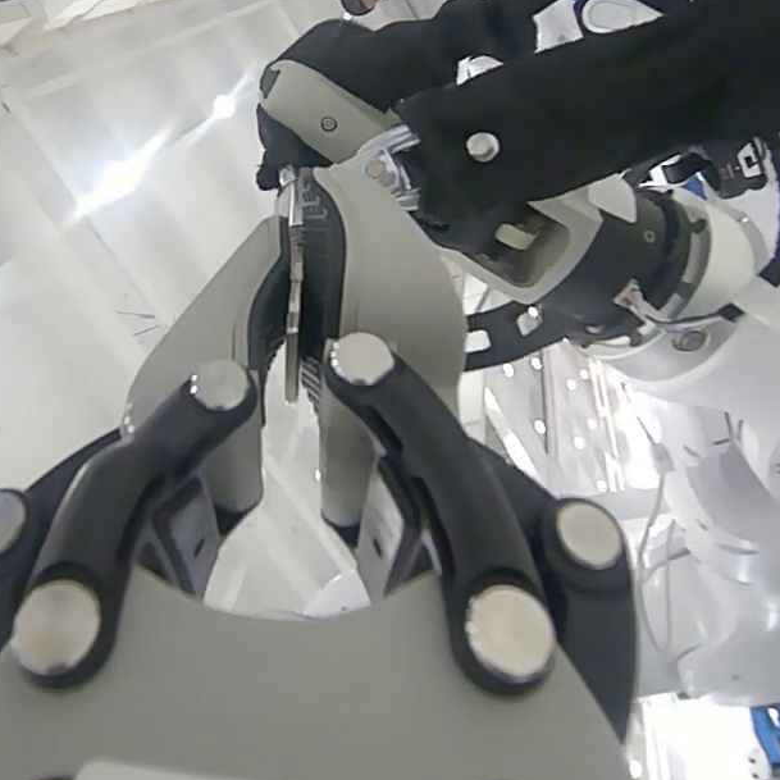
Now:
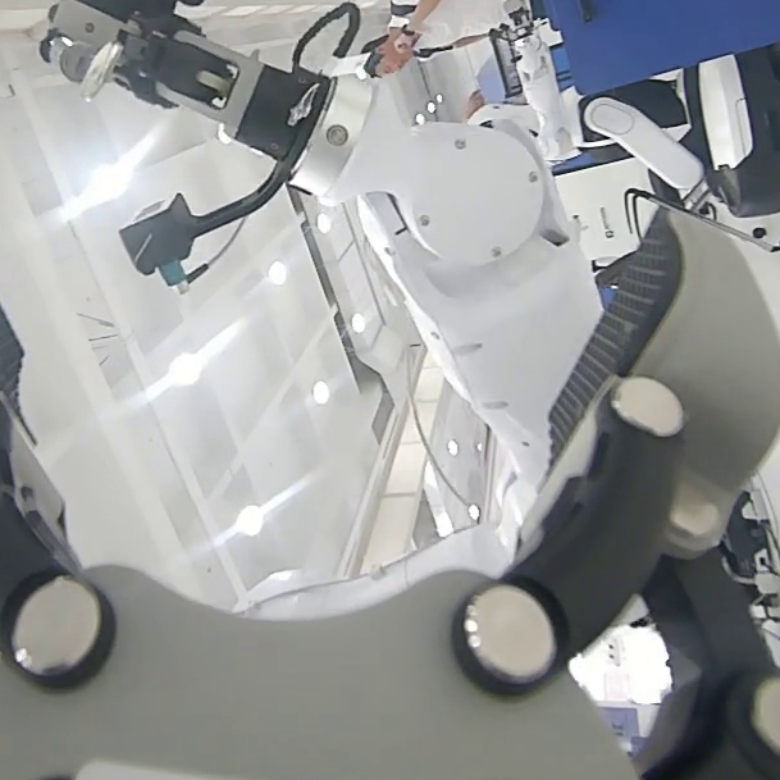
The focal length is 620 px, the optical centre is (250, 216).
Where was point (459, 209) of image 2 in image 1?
hidden
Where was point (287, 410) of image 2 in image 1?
hidden
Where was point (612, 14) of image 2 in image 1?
out of view
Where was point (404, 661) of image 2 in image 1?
on the gripper
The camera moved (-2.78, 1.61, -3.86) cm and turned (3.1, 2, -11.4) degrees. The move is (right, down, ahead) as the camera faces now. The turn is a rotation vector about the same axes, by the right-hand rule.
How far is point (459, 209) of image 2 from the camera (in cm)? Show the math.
Same point in image 1: hidden, so can't triangulate
Depth: about 33.0 cm
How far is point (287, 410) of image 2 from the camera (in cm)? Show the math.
Same point in image 1: hidden, so can't triangulate
Depth: about 581.1 cm
